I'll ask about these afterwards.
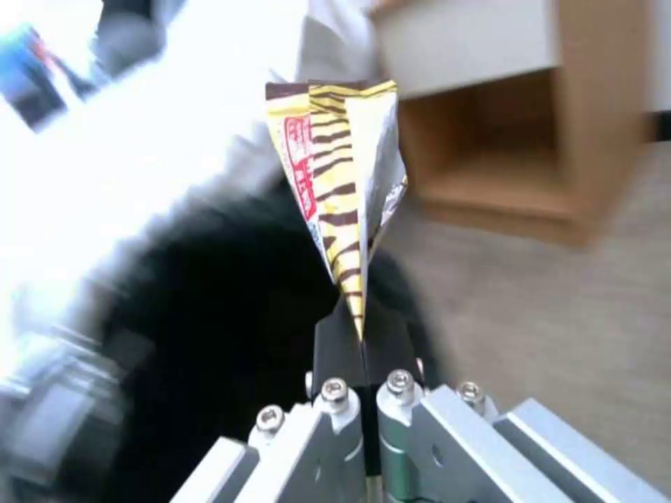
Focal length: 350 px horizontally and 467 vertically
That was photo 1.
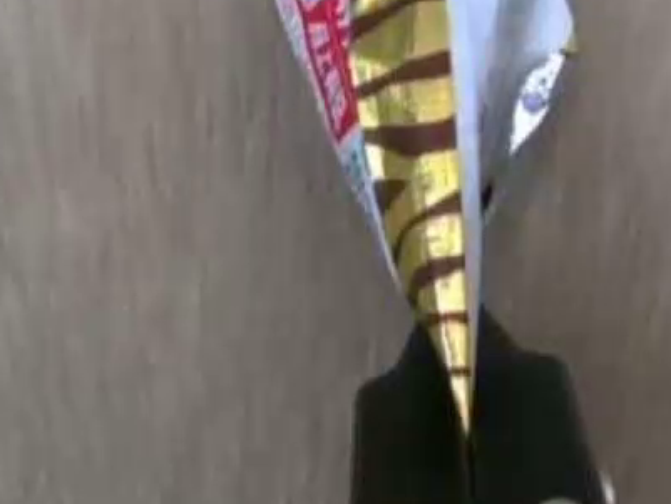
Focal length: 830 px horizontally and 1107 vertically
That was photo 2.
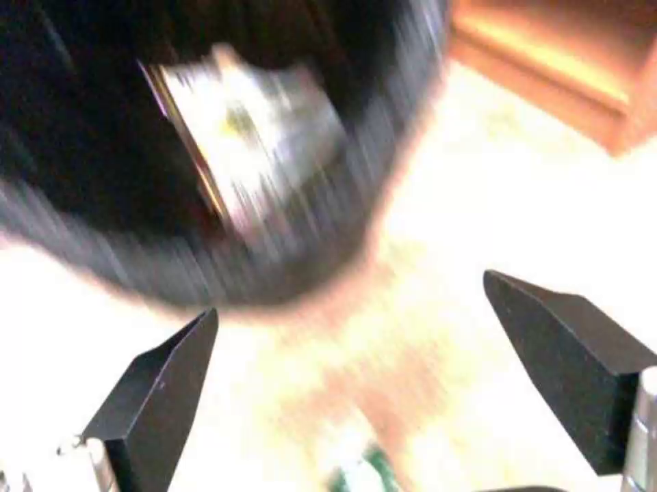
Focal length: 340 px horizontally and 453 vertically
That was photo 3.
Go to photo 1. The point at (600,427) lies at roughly 445 millimetres from the camera.
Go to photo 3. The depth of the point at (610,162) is 520 millimetres.
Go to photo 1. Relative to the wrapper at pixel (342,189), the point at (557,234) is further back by 552 millimetres.
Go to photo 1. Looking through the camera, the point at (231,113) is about 655 millimetres away.
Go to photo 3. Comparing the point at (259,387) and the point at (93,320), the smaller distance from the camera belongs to the point at (259,387).
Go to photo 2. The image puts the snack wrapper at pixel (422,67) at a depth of 101 millimetres.
